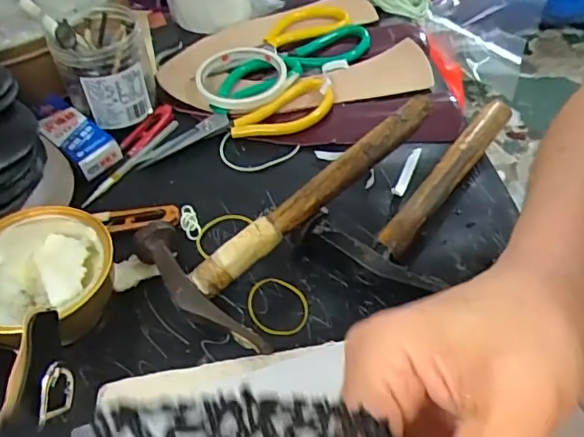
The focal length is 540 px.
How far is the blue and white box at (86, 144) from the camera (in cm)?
47.9
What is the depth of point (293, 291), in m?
0.375
